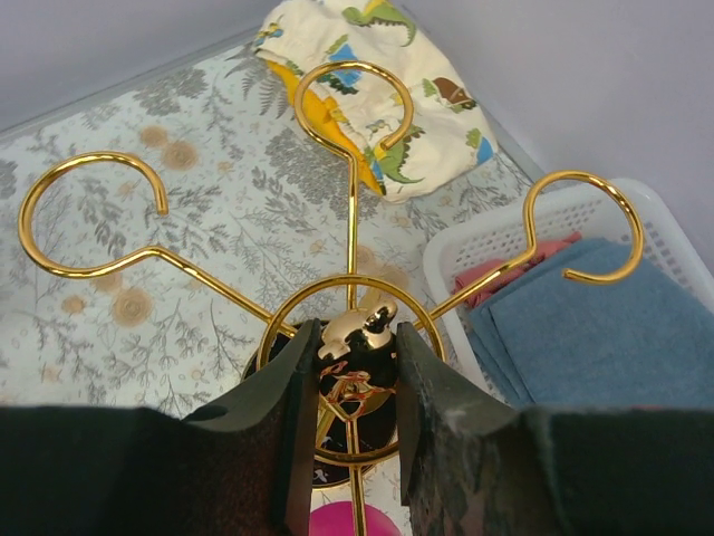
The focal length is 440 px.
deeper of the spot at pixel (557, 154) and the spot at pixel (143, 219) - The spot at pixel (557, 154).
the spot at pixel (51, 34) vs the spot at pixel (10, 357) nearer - The spot at pixel (10, 357).
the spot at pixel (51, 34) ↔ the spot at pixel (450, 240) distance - 48.6cm.
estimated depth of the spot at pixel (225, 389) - 42.1cm.
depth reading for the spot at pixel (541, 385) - 42.1cm.
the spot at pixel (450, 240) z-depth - 39.0cm.
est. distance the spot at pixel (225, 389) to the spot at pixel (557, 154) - 47.3cm.
